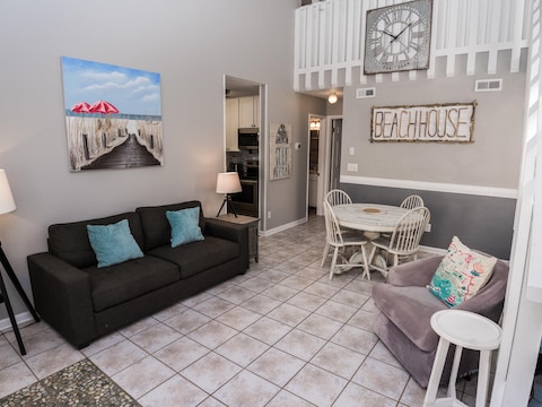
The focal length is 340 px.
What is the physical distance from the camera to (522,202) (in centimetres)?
170

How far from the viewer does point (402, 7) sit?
475 cm

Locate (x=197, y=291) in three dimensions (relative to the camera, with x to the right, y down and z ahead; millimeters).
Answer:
(-752, 888, 3433)

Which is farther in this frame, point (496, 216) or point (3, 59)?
point (496, 216)

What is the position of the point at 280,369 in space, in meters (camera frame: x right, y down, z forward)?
(0.07, 1.16, 2.37)

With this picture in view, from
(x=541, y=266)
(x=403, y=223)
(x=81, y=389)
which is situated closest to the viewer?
(x=541, y=266)

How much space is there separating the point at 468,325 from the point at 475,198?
330cm

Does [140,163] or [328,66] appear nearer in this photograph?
[140,163]

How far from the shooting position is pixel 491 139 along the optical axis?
14.4ft

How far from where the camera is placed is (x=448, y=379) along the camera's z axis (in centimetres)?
220

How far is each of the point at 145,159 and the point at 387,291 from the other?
9.28ft

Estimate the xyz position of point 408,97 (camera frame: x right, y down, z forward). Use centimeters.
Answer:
(198, -152, 489)

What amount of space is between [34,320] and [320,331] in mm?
2478

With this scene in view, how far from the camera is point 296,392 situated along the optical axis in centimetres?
215

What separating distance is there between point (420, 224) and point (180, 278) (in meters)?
2.57

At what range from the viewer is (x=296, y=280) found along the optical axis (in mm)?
3910

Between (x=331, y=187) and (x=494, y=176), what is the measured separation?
320cm

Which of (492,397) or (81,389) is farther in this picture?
(81,389)

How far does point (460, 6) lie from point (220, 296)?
15.4 feet

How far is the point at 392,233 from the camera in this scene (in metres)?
3.92

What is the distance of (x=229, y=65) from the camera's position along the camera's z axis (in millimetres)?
4676

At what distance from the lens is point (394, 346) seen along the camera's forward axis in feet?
8.08

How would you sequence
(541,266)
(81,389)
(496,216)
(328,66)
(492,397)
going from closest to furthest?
(541,266)
(492,397)
(81,389)
(496,216)
(328,66)
